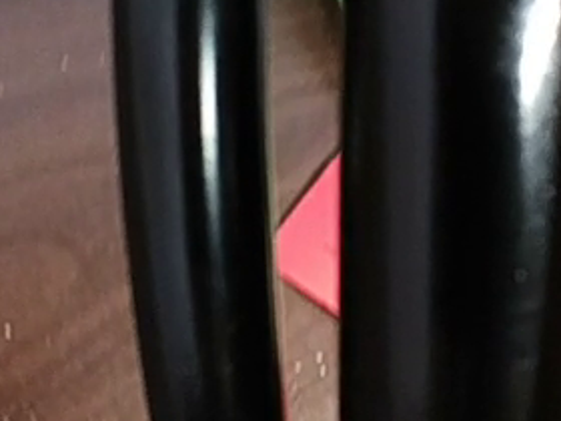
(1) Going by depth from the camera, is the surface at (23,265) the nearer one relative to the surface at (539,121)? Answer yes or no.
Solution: No
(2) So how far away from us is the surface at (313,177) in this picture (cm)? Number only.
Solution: 27.2
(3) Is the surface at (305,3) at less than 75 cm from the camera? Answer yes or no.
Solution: Yes
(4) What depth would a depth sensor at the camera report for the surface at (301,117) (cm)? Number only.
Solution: 28.5
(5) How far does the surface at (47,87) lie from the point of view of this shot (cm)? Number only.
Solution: 24.1
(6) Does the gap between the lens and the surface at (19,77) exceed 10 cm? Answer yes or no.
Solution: Yes
